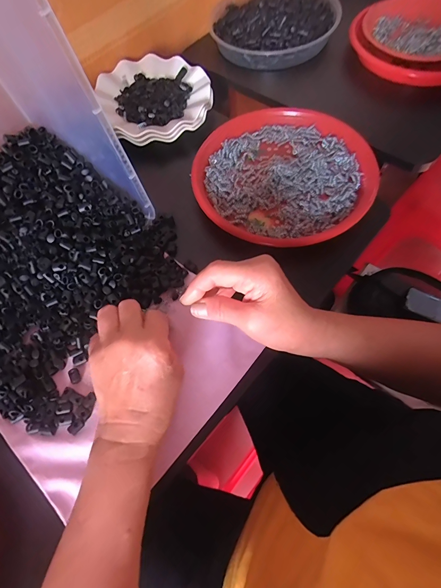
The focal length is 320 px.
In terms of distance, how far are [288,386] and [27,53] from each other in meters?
0.562

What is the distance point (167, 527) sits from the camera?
1.294ft

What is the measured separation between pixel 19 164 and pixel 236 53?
414 millimetres

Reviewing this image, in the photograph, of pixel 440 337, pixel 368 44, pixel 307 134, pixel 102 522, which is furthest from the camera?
pixel 368 44

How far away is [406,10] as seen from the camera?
0.556 metres

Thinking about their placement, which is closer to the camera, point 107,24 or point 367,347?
point 367,347

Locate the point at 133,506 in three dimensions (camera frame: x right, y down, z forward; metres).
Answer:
(-0.065, 0.159, 0.236)

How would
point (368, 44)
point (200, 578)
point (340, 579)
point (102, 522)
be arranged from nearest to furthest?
point (340, 579) → point (102, 522) → point (200, 578) → point (368, 44)

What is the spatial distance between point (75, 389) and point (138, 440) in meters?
0.120

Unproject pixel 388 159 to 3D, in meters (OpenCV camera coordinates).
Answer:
(0.248, -0.199, 0.466)

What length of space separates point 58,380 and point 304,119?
1.572 ft

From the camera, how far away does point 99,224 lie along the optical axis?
0.396 metres

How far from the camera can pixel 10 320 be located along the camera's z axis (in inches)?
14.11

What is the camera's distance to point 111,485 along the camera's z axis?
0.777ft

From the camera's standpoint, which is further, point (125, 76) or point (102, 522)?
point (125, 76)

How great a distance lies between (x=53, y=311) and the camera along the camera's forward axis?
1.167ft

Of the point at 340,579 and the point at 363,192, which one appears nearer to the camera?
the point at 340,579

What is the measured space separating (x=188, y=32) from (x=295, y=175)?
391 mm

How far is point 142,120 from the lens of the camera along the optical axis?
485 mm

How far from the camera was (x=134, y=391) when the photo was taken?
264 millimetres

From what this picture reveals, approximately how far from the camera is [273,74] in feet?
1.840

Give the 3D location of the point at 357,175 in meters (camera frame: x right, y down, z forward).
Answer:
(0.187, -0.161, 0.431)

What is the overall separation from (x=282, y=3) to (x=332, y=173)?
33.9cm
